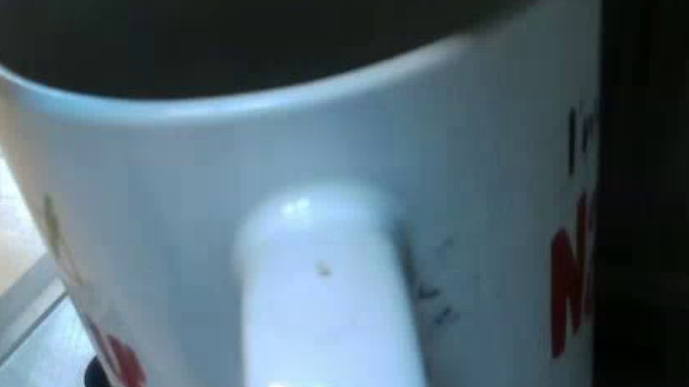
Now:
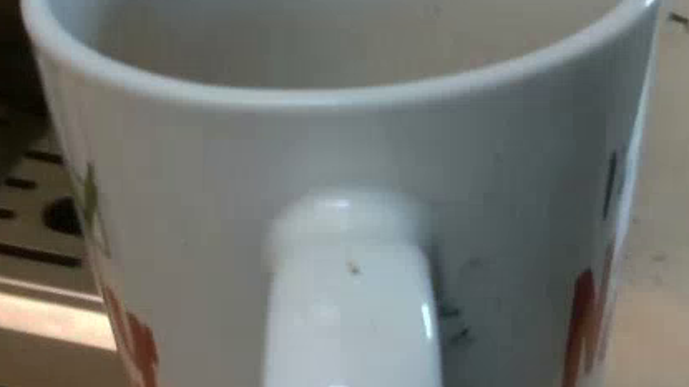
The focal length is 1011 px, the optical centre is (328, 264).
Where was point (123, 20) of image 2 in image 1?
moved
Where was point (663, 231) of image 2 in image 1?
out of view
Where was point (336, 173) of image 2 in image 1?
moved
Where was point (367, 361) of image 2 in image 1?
moved
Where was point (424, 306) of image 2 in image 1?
moved
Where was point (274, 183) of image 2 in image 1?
moved
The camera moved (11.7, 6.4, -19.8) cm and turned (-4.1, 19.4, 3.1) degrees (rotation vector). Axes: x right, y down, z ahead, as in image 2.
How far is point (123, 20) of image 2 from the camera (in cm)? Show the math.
Match in image 1: it moved, so can't triangulate
Depth ≈ 14.8 cm
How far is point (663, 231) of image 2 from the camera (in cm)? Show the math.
Match in image 1: out of view, so can't triangulate
Depth ≈ 45.1 cm
